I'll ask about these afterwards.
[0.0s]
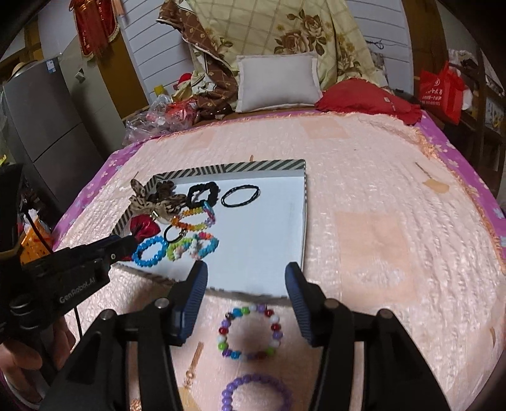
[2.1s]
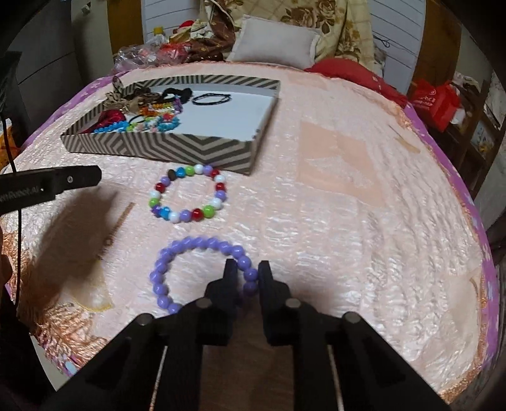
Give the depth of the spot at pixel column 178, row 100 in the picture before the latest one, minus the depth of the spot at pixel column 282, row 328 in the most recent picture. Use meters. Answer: 0.837
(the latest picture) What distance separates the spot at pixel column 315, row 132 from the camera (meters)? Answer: 0.238
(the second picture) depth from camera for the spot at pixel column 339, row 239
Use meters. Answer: 0.142
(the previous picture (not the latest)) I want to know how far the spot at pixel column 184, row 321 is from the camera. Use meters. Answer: 0.070
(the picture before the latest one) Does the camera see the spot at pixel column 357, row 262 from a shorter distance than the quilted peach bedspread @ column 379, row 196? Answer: Yes.
